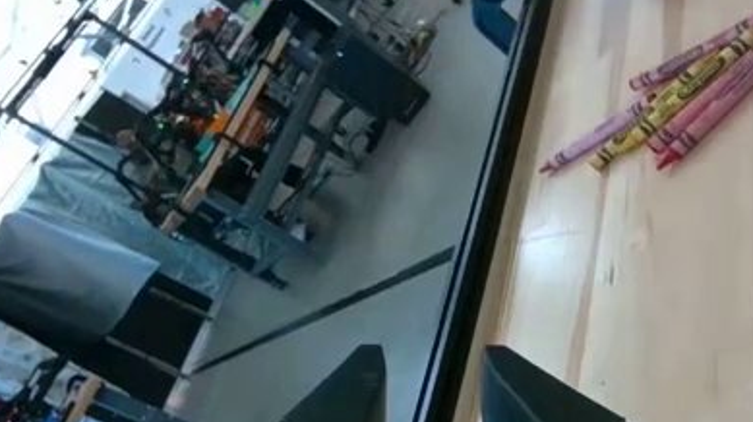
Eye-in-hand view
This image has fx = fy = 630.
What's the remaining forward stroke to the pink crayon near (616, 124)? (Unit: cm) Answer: Roughly 30.9 centimetres ahead of the tips.
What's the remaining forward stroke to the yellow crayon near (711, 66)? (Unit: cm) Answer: Roughly 26.7 centimetres ahead of the tips.
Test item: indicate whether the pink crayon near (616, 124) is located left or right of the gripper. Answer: Right, I think.
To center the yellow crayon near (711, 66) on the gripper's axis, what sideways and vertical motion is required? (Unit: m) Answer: Go 0.172 metres right and 0.043 metres up.
